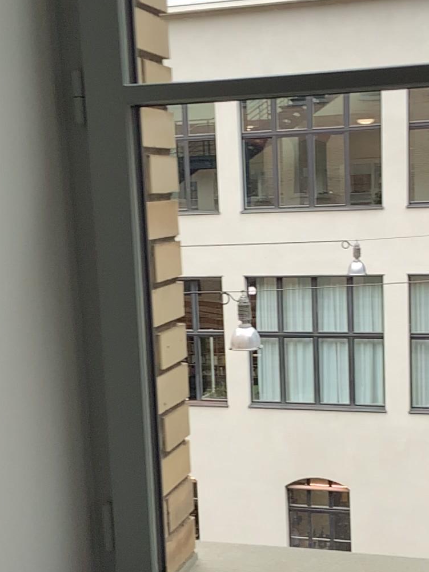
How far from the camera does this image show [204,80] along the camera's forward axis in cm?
117

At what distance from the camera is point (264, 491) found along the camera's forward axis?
245 cm

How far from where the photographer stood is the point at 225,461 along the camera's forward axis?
2677 millimetres

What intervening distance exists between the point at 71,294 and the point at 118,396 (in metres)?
0.16

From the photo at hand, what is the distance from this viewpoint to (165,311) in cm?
155

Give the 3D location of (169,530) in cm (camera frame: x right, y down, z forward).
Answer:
(-8, 42, 155)

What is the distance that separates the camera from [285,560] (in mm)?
1497

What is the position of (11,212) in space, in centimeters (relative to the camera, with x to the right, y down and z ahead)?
(-25, -9, 114)

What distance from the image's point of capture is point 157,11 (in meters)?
1.48

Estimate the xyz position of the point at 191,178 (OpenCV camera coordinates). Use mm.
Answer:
(-93, -442, 3787)

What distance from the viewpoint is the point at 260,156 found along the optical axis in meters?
4.35

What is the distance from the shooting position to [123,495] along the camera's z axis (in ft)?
4.24

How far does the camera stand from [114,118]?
1.22 metres
